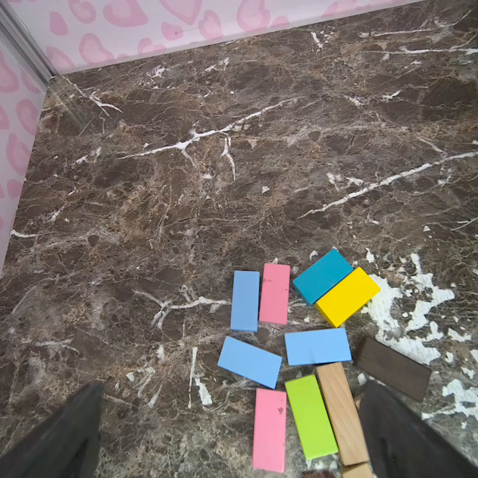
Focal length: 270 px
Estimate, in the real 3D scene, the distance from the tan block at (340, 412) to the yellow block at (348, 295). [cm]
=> 10.1 cm
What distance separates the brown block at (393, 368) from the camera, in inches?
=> Somewhere near 10.0 in.
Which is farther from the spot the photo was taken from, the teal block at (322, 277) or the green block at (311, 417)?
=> The teal block.
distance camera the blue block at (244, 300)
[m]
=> The depth is 0.297 m.
